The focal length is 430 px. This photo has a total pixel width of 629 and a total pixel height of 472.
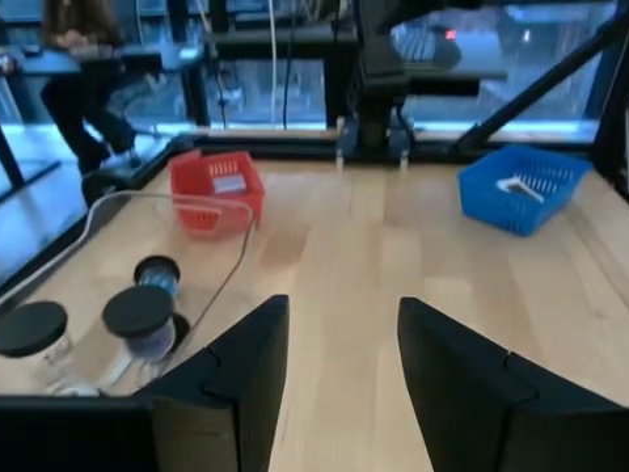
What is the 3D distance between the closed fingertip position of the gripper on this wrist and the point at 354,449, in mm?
234

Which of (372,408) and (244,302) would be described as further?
(244,302)

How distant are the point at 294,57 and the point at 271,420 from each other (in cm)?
109.6

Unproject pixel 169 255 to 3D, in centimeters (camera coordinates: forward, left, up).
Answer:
(51.6, 17.8, -2.3)

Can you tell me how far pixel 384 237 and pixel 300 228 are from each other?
0.11m

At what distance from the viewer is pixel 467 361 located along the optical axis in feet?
0.23

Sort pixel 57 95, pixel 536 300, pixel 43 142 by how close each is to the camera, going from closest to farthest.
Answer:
1. pixel 536 300
2. pixel 57 95
3. pixel 43 142

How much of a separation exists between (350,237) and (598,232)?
30.5cm

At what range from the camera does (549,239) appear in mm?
518

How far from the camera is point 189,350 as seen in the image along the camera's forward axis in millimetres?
384

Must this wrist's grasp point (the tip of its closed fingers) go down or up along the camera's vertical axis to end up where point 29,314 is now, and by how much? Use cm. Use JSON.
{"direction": "down", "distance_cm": 3.3}

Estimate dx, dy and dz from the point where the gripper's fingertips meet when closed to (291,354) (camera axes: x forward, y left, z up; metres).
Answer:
(0.268, 0.028, -0.086)

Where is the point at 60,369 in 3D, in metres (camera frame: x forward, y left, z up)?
(0.279, 0.172, -0.090)

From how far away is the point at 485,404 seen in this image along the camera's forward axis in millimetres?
64

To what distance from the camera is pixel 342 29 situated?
3.486 feet

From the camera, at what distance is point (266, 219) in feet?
1.90

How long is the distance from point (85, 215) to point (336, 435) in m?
0.45

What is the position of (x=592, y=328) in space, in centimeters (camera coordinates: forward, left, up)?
(39.3, -25.6, -8.5)

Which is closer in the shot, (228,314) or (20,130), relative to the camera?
(228,314)

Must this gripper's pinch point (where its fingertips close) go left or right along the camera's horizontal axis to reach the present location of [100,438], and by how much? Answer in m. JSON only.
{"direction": "left", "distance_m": 0.025}

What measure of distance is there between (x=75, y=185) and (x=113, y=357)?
9.171 feet

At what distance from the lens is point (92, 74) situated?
6.209 ft

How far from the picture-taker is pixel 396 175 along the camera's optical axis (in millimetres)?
684

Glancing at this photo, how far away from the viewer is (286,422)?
1.049 feet

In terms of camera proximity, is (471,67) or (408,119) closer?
(408,119)

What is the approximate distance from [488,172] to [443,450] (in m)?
0.58

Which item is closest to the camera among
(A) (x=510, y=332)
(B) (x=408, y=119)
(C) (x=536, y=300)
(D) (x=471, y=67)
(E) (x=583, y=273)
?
(A) (x=510, y=332)
